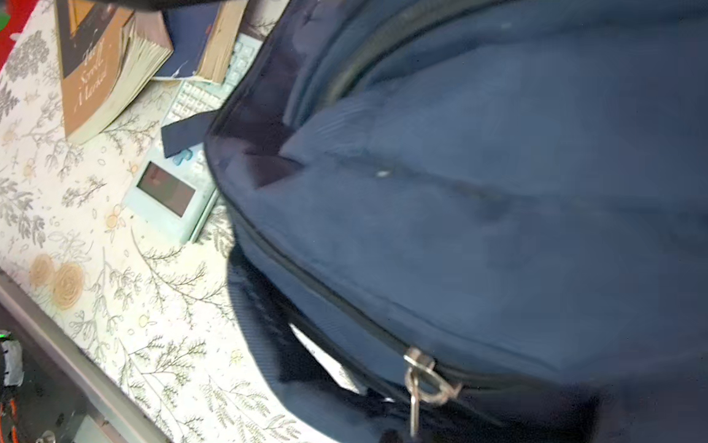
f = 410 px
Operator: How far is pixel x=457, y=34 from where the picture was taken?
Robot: 8.1 centimetres
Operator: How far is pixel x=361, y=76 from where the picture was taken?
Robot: 9.6 centimetres
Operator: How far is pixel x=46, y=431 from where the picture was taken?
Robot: 36.3 centimetres
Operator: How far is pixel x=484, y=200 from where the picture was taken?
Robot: 8.1 centimetres
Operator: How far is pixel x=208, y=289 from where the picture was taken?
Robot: 33.7 centimetres
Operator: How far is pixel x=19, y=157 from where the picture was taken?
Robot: 47.8 centimetres
